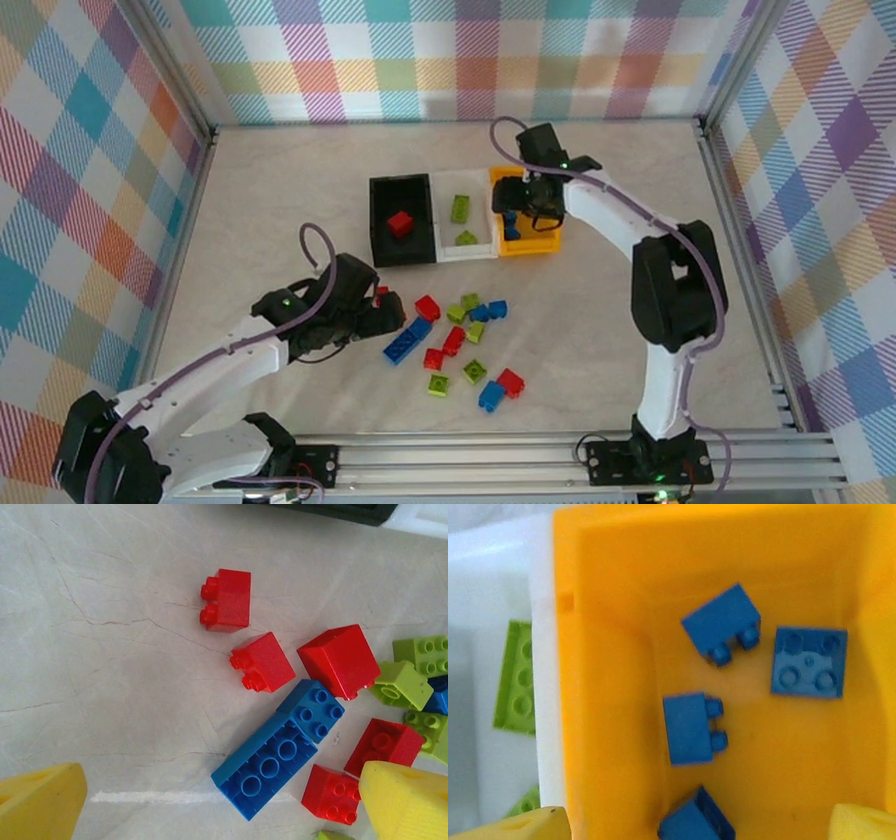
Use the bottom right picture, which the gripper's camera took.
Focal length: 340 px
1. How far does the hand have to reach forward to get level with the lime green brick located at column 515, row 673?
The lime green brick located at column 515, row 673 is 4.4 in ahead.
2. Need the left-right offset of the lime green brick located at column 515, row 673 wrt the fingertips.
It comes to 4.1 in left.
